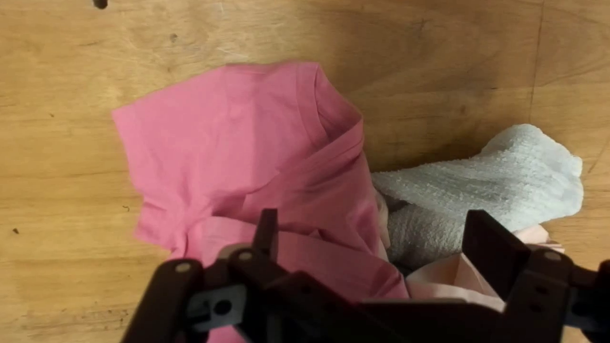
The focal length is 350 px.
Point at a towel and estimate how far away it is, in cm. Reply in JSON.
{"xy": [514, 186], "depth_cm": 20.9}
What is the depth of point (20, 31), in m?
0.225
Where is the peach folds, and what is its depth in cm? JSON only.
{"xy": [441, 271], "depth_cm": 22.9}
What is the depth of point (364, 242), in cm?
19.7
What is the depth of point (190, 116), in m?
0.240
